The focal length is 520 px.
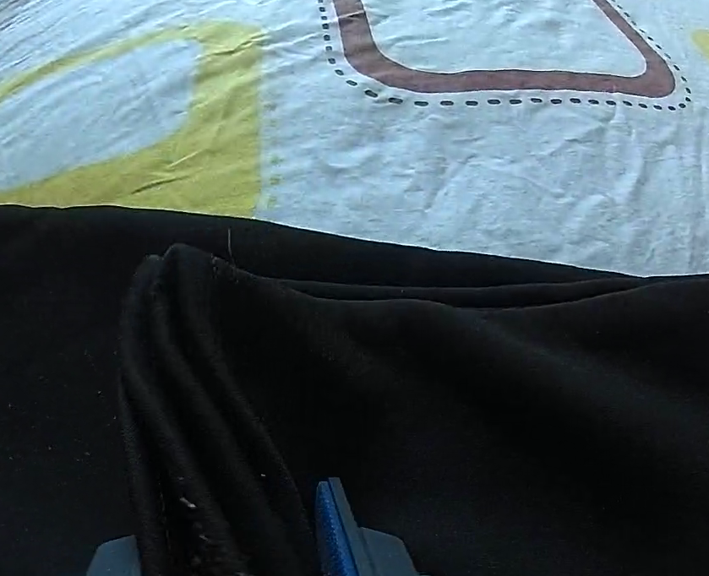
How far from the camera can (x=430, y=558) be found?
0.106m

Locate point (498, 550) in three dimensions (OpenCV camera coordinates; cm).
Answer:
(3.7, 6.0, 10.8)

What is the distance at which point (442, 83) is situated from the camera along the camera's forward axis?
24.4cm

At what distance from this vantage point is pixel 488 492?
0.386 ft

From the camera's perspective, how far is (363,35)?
0.270 meters

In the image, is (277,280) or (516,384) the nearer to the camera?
(516,384)

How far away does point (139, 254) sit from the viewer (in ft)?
0.502

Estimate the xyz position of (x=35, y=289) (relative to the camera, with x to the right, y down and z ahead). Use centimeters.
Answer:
(-10.6, -0.2, 15.0)

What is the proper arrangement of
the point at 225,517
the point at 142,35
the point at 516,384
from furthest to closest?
the point at 142,35 → the point at 516,384 → the point at 225,517

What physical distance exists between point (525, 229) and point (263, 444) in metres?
0.133

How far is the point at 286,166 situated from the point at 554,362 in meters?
0.131

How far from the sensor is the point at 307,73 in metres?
0.248

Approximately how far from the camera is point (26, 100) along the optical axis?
0.820ft

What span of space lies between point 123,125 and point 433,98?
149 millimetres

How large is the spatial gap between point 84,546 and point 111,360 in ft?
0.179

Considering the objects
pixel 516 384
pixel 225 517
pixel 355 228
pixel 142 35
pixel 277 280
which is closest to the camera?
pixel 225 517

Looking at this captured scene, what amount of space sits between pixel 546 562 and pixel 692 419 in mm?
59

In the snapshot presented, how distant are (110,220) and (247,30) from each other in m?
0.177

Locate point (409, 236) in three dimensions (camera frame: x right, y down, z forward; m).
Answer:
(0.020, -0.019, 0.190)

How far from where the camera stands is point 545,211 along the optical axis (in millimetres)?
199

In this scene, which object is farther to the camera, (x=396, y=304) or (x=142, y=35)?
(x=142, y=35)

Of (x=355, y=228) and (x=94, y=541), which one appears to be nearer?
(x=94, y=541)

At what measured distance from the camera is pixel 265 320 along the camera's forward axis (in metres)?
0.130
